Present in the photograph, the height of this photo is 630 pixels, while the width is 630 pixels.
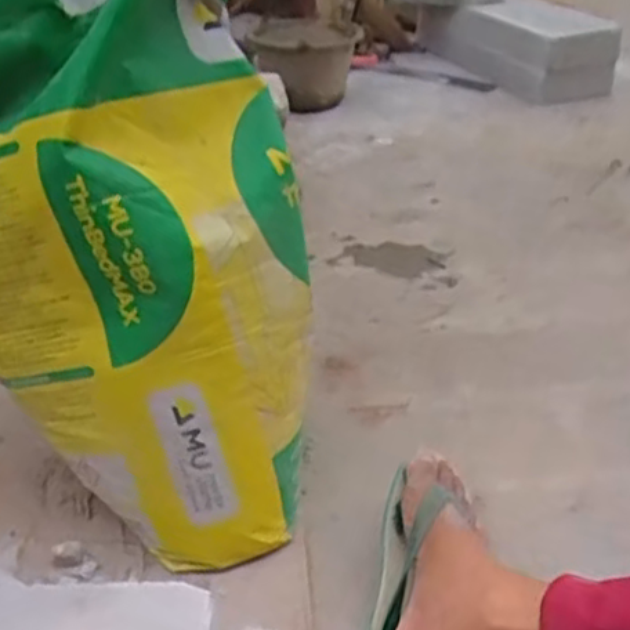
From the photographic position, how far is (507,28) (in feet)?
5.717

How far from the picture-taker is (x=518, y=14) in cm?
174.2

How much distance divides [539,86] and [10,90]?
133.9 cm

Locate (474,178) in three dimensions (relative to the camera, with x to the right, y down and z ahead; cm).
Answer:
(26.4, -22.5, 144.5)

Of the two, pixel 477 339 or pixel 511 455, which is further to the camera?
pixel 477 339

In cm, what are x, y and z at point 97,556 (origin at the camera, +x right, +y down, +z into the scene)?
(-19.2, 21.2, 79.9)

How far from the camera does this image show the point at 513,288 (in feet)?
3.842

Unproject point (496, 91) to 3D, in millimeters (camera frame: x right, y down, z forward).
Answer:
(378, -464, 1803)

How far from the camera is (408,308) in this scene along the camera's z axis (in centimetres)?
112.4

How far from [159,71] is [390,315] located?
1.639 feet

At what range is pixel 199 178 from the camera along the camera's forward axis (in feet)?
2.360

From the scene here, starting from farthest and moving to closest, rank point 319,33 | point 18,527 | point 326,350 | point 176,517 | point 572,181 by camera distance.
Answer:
point 319,33 → point 572,181 → point 326,350 → point 18,527 → point 176,517

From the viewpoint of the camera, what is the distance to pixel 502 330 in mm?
1078

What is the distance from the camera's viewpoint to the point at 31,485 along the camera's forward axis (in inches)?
34.06

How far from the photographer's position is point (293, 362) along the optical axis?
30.18 inches

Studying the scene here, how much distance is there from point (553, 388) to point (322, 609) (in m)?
0.390

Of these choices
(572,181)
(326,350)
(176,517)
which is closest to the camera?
(176,517)

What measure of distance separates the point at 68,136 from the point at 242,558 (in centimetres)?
38.1

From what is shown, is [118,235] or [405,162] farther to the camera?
[405,162]

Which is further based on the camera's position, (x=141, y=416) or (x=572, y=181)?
(x=572, y=181)

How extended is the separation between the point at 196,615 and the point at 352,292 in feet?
1.860

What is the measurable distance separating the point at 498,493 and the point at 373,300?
0.365 metres

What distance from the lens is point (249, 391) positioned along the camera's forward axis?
736mm
